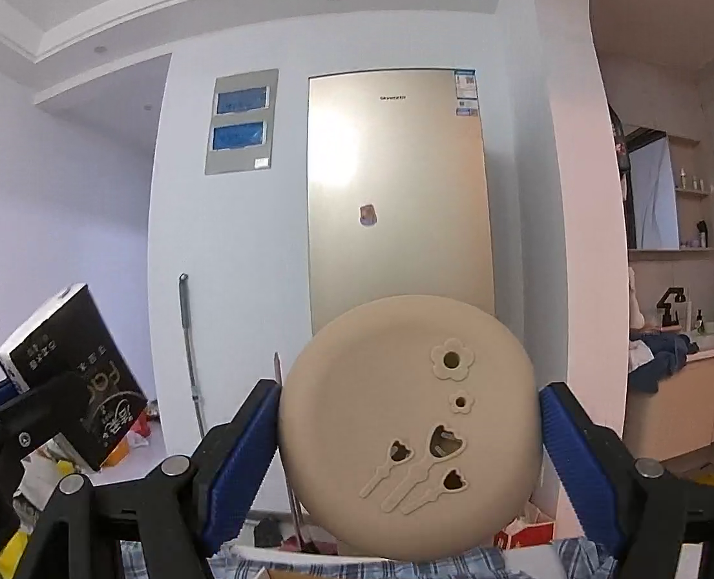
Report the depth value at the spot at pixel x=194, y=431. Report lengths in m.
About 1.69 metres.
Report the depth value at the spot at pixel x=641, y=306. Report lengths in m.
About 1.44 metres.
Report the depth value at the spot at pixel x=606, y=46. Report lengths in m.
About 1.42 metres.
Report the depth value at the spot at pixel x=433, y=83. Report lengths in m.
About 1.07 metres.
